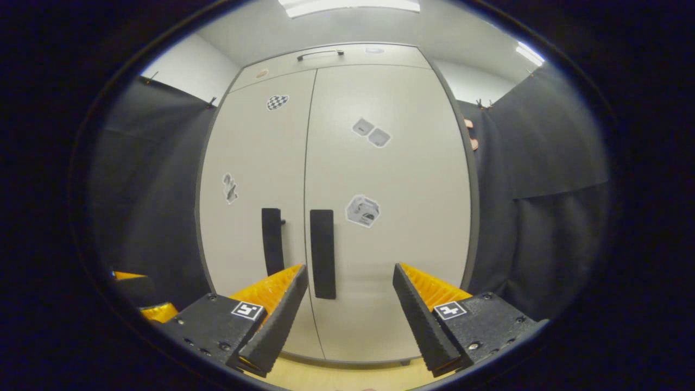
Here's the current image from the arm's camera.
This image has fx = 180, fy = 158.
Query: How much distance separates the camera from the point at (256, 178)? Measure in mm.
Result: 258 mm
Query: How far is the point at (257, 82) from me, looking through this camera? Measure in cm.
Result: 28 cm
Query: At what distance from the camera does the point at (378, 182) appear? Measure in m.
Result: 0.24 m
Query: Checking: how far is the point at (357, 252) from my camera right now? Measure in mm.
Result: 235 mm
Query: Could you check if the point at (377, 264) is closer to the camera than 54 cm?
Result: yep
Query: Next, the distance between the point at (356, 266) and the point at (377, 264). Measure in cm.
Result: 3 cm
